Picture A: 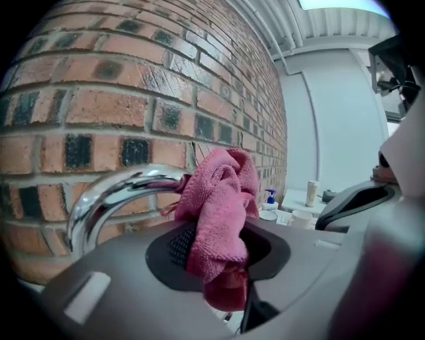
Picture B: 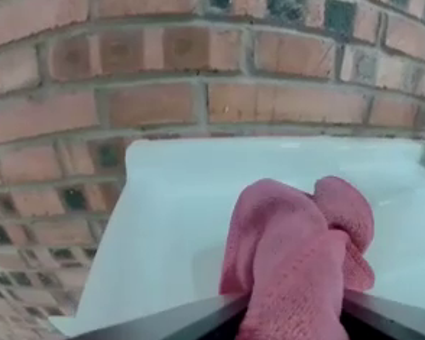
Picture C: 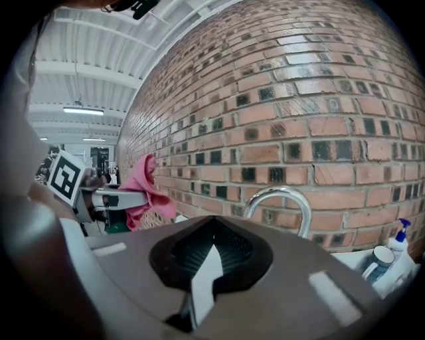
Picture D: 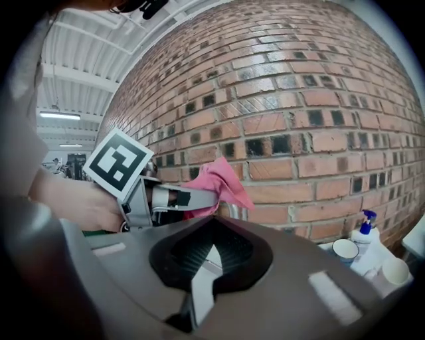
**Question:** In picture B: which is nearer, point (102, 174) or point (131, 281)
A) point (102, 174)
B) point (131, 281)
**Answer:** B)

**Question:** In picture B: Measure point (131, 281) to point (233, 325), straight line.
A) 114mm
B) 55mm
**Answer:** A)

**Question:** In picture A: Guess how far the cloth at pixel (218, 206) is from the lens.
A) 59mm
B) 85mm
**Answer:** B)

